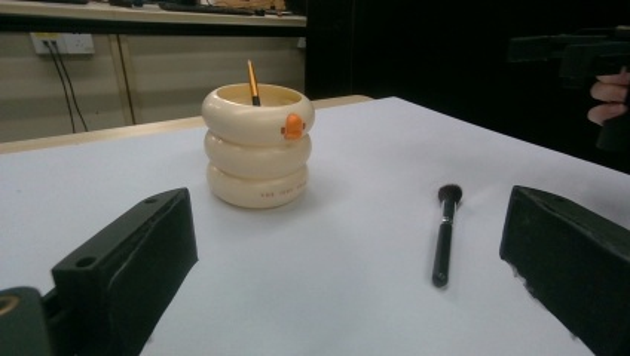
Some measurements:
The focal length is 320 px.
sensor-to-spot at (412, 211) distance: 13.0 inches
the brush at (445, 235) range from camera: 11.1 inches
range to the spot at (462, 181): 15.7 inches
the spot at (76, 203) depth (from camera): 11.3 inches
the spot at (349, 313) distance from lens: 8.5 inches
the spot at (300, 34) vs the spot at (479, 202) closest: the spot at (479, 202)
